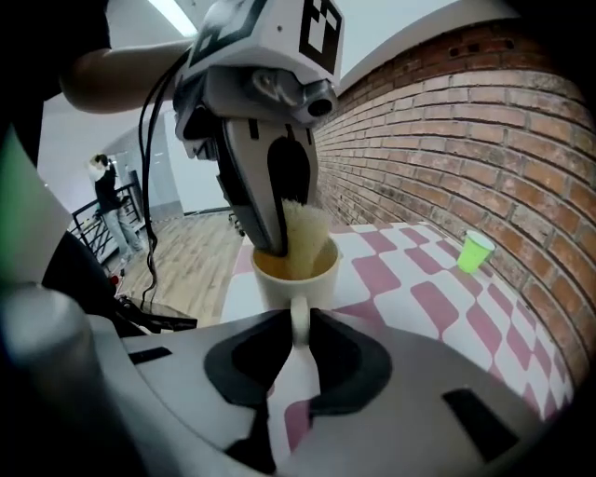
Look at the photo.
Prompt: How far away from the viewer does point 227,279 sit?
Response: Roughly 1163 mm.

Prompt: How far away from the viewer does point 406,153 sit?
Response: Roughly 450 mm.

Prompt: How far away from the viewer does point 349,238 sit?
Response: Roughly 319 mm.

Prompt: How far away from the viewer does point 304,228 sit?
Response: Roughly 99 mm.

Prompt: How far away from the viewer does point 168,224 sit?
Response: Roughly 2180 mm.

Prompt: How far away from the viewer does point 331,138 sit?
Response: Roughly 1200 mm.

